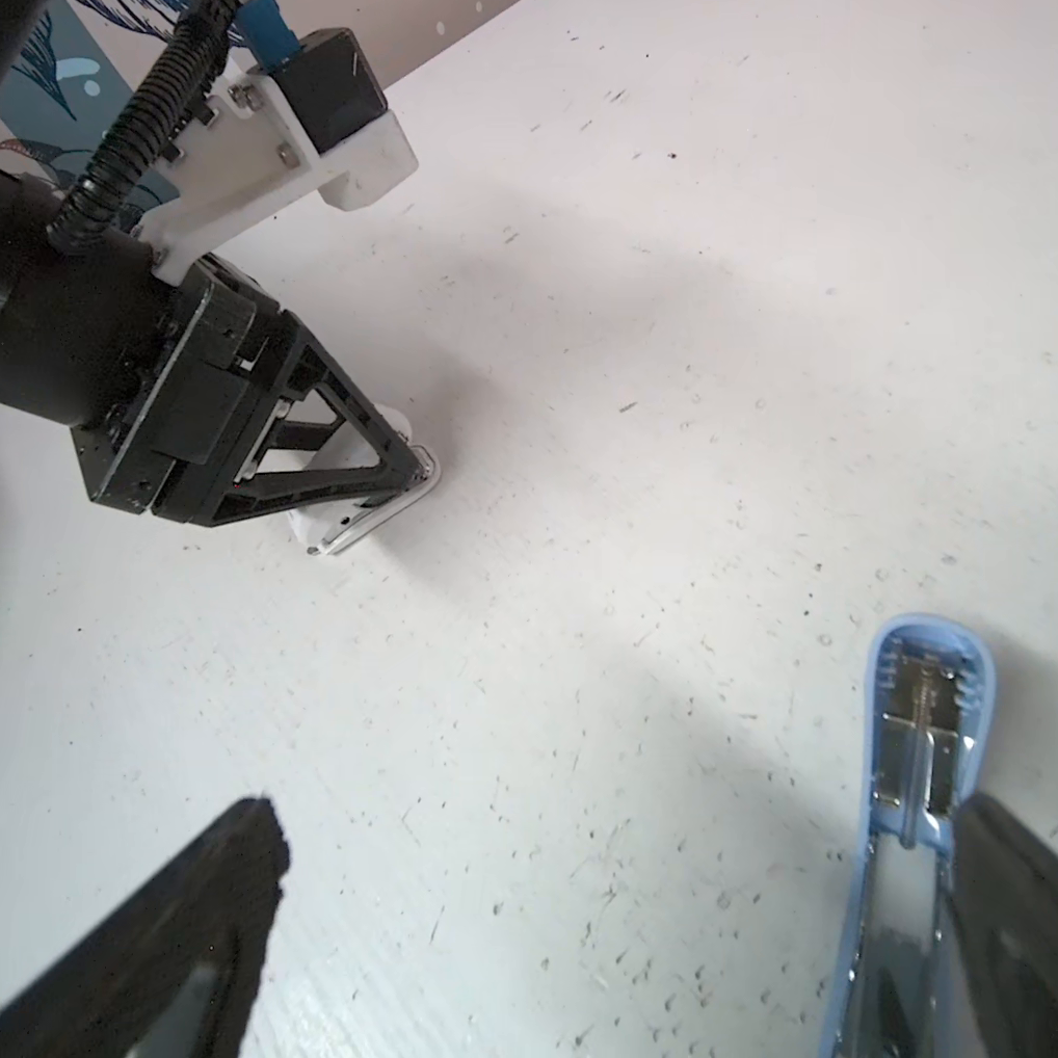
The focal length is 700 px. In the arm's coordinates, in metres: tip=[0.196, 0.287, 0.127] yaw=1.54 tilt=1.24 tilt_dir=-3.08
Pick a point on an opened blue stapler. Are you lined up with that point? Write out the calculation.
Opened blue stapler: at (920, 734)
Where the gripper would land if lowered straight down: (720, 971)
Offset right in the picture ~ 0.057 m
Offset up in the picture ~ 0.037 m
Picture right, in the arm's axes = (cos(yaw), sin(yaw)) = (cos(1.54), sin(1.54)) = (0.031, 1.000)
Picture up, in the arm's axes = (-sin(yaw), cos(yaw)) = (-1.000, 0.031)
Move = offset right * picture right + offset up * picture up = 0.057 * (0.031, 1.000) + 0.037 * (-1.000, 0.031) = (-0.035, 0.058) m
Goal = tip + move = (0.196, 0.287) + (-0.035, 0.058) = (0.161, 0.345) m
Length of the move = sqrt((-0.035)**2 + 0.058**2) = 0.068 m
Lined up (within 0.02 m)? 0.068 >= 0.02, so no
